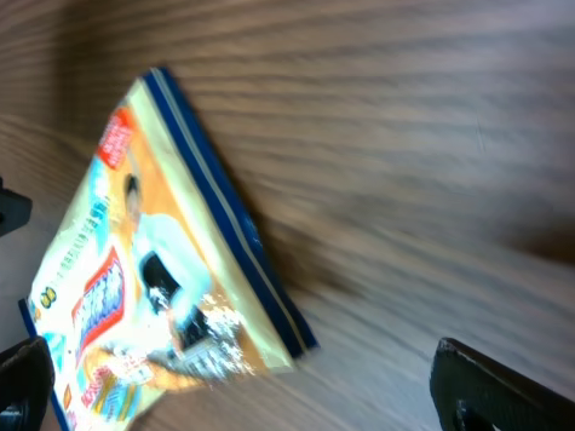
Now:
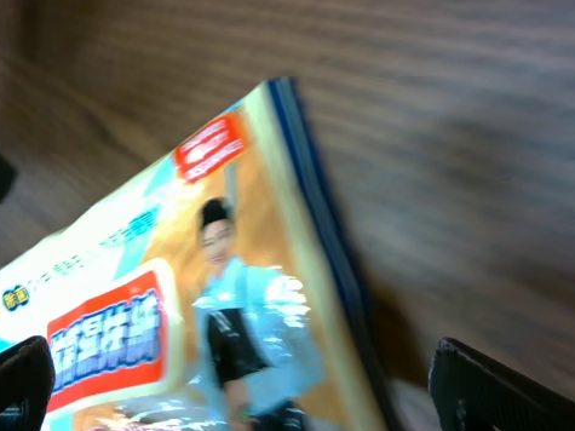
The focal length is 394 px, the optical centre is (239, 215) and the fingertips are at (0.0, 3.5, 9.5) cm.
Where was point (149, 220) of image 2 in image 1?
[100, 207]
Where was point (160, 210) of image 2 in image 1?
[103, 196]
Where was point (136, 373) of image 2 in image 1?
[109, 320]
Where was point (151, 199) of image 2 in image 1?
[97, 190]
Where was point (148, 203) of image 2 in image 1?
[96, 195]
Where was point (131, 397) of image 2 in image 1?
[109, 338]
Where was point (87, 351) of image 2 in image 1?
[86, 317]
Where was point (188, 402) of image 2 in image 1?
[142, 331]
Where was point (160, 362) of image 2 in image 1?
[122, 307]
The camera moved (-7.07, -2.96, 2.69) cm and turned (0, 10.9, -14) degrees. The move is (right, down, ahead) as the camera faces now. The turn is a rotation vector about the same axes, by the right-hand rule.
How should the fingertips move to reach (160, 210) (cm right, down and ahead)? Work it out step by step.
Same point in image 1: (103, 196)
Lens distortion: small
Corrected for the turn = (103, 196) rotated by (0, -10.9, 14) degrees = (23, 149)
Parallax in x = 23 − 160 = -137 px
Pixels from centre = 23 − 239 = -216 px
Depth = (focal length × move right − pixels from centre × move ahead) / parallax = (394 × (-7.07) − (-216) × 2.69) / (-137) = (-2785.58 − (-581.04)) / (-137) = -2204.54 / (-137) = 16.1 cm
Right of the camera = (x − centre x) × depth / focal length = (160 − 239) × 16.1 / 394 = -3.2 cm
Down from the camera = (y − centre y) × depth / focal length = (210 − 215) × 16.1 / 394 = -0.2 cm
Offset = (right, down, depth) − fingertips = (-3.2, -0.2, 16.1) − (0.0, 3.5, 9.5) = (-3.2, -3.7, 6.6) cm
Between the fingers? no
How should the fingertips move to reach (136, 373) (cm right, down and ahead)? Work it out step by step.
Same point in image 1: (109, 320)
Lens distortion: small
Corrected for the turn = (109, 320) rotated by (0, -10.9, 14) degrees = (-5, 282)
Parallax in x = -5 − 136 = -141 px
Pixels from centre = -5 − 239 = -244 px
Depth = (focal length × move right − pixels from centre × move ahead) / parallax = (394 × (-7.07) − (-244) × 2.69) / (-141) = (-2785.58 − (-656.36)) / (-141) = -2129.22 / (-141) = 15.1 cm
Right of the camera = (x − centre x) × depth / focal length = (136 − 239) × 15.1 / 394 = -3.9 cm
Down from the camera = (y − centre y) × depth / focal length = (373 − 215) × 15.1 / 394 = 6.1 cm
Offset = (right, down, depth) − fingertips = (-3.9, 6.1, 15.1) − (0.0, 3.5, 9.5) = (-3.9, 2.6, 5.6) cm
Between the fingers? no
